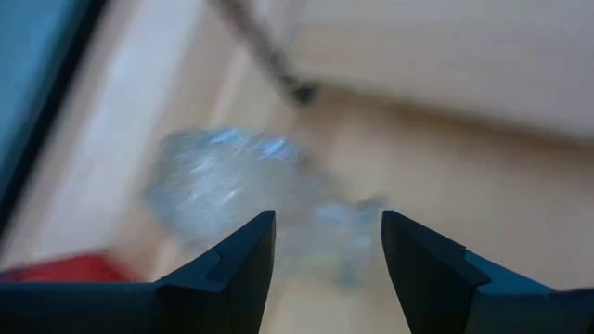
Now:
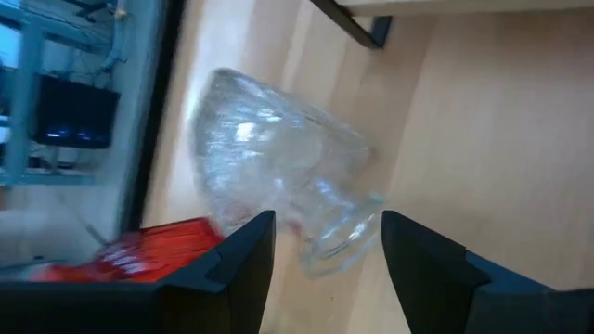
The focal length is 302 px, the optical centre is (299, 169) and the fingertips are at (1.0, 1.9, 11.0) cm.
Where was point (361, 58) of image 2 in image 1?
[286, 115]
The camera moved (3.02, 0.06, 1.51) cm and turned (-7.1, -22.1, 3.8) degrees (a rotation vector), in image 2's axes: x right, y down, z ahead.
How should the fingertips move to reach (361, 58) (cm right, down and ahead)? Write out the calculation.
Match in image 1: (286, 115)
Lens distortion: small
With the camera's turn undone = (286, 115) rotated by (7.1, 22.1, -3.8) degrees = (403, 67)
Shift in x = 403 - 361 = 42 px
Pixels from centre = 403 - 299 = 104 px
Depth = (focal length * move right - pixels from centre * move ahead) / shift = (302 * 3.02 - 104 * 1.51) / 42 = (912.04 - 157.04) / 42 = 755 / 42 = 18.0 cm
Right of the camera = (x - centre x) * depth / focal length = (361 - 299) * 18.0 / 302 = 3.7 cm
Down from the camera = (y - centre y) * depth / focal length = (58 - 169) * 18.0 / 302 = -6.6 cm
From the fingertips = (right, down, depth) - fingertips = (3.7, -6.6, 18.0) - (1.0, 1.9, 11.0) = (2.7, -8.5, 7.0) cm
Is that point where the fingertips would close? no
